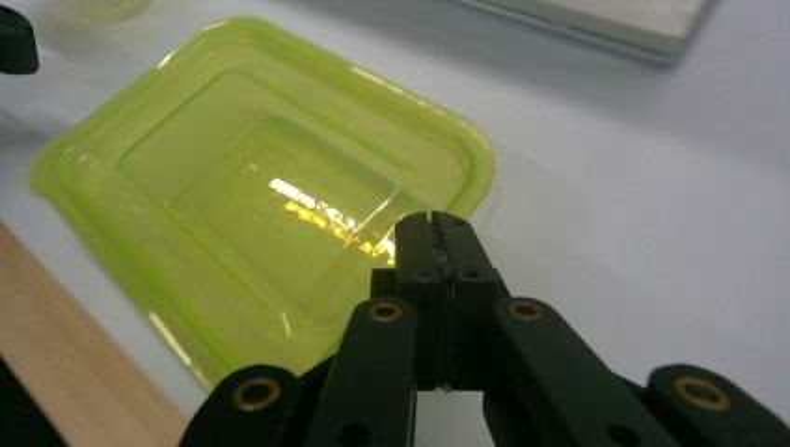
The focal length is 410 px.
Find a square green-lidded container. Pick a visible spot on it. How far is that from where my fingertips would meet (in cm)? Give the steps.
Where the fingertips would meet: pixel (426, 246), depth ≈ 11.2 cm
Square green-lidded container: pixel (233, 181), depth ≈ 20.2 cm
Ahead = object depth − fingertip depth = 20.2 − 11.2 = 9.0 cm
Right of the fingertips ≈ -8.9 cm
Down from the fingertips ≈ -2.7 cm
Distance = √(ahead² + right² + down²) = √(9.0² + (-8.9)² + (-2.7)²) = 12.9 cm
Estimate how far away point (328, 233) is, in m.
0.180
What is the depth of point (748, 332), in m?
0.138
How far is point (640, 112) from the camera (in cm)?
18.4
